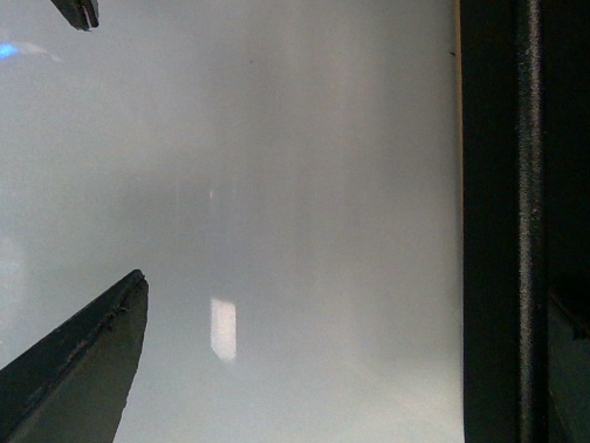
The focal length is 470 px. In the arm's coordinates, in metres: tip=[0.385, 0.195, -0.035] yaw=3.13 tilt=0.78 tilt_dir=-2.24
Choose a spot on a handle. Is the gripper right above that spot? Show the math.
Handle: at (529, 196)
Spot straight below the gripper: (173, 252)
Gap right in the picture ≈ 0.006 m
Gap up in the picture ≈ 0.020 m
Picture right, in the arm's axes = (cos(yaw), sin(yaw)) = (cos(3.13), sin(3.13)) = (-1.000, 0.012)
Picture up, in the arm's axes = (-sin(yaw), cos(yaw)) = (-0.012, -1.000)
Move = gap right × picture right + gap up × picture up = 0.006 × (-1.000, 0.012) + 0.020 × (-0.012, -1.000) = (-0.006, -0.020) m
New position = tip + move = (0.385, 0.195) + (-0.006, -0.020) = (0.379, 0.175) m
Length of the move = √((-0.006)² + (-0.020)²) = 0.021 m
Lined up (within 0.02 m)? 0.021 ≥ 0.02, so no
